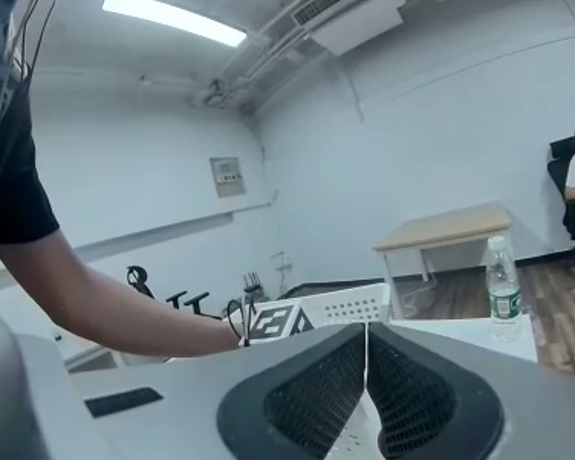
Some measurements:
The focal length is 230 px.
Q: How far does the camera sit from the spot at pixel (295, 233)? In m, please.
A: 3.59
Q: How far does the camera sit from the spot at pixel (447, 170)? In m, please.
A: 1.91
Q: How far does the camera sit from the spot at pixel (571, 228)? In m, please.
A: 0.93
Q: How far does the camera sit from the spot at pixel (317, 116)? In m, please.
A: 2.88
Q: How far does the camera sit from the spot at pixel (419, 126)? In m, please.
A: 2.01
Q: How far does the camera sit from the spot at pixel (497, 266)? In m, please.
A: 0.32
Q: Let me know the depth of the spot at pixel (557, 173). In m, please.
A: 0.99
